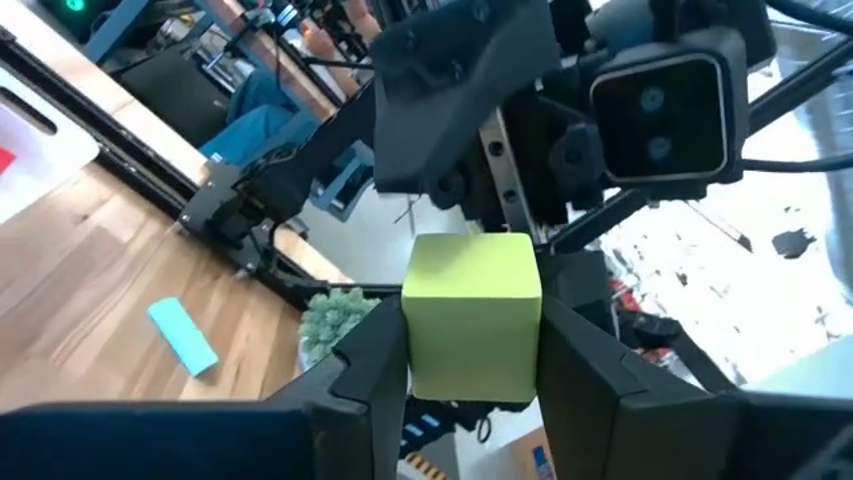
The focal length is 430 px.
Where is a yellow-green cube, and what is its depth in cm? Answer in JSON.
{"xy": [472, 316], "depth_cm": 9.7}
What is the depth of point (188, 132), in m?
1.766
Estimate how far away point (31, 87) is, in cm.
51.9
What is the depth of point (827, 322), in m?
3.112
